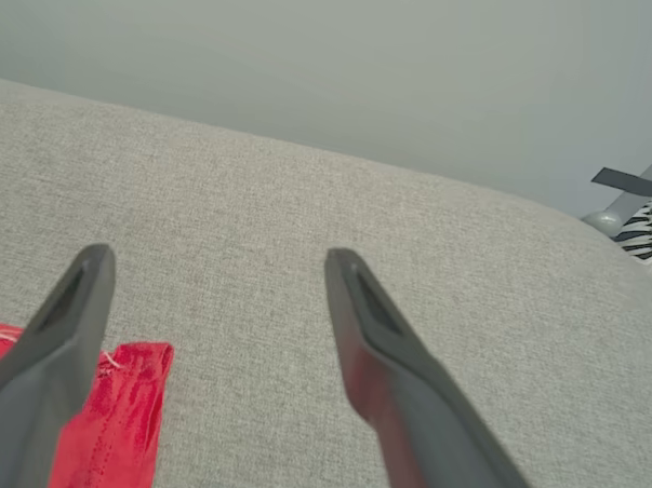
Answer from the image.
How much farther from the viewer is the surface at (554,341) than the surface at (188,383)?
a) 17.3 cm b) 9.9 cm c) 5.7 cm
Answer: b) 9.9 cm
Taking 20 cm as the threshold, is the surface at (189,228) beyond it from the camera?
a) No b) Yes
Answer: b) Yes
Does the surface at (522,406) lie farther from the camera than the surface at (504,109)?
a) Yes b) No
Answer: b) No
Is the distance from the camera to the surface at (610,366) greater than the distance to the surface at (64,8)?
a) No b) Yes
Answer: a) No
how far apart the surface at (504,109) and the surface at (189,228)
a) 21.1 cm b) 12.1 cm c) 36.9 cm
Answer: c) 36.9 cm
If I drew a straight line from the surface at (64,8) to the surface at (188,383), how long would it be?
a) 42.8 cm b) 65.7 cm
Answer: a) 42.8 cm
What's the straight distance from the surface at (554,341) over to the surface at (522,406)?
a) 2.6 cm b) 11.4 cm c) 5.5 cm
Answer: c) 5.5 cm
